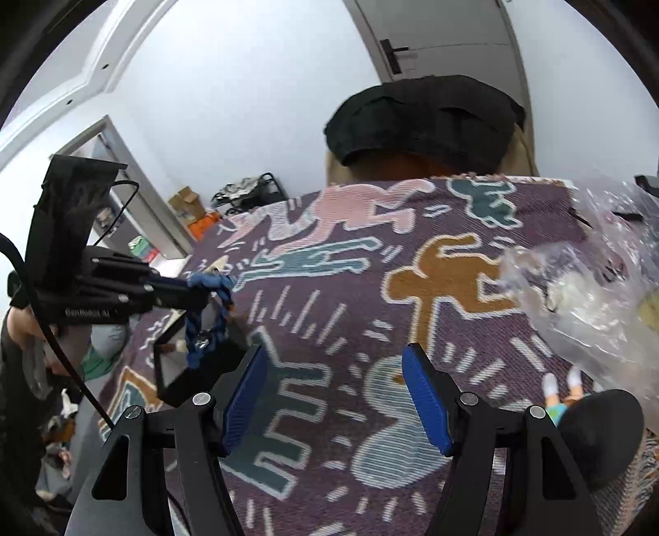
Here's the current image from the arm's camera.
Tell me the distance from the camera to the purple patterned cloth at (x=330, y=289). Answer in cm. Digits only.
30
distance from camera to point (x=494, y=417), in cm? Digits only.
6
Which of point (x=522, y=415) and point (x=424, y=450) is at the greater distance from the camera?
point (x=424, y=450)
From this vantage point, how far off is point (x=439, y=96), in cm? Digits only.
42
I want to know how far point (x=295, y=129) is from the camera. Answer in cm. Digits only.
152
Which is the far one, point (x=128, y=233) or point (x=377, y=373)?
point (x=128, y=233)
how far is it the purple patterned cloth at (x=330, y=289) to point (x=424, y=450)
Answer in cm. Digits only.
21
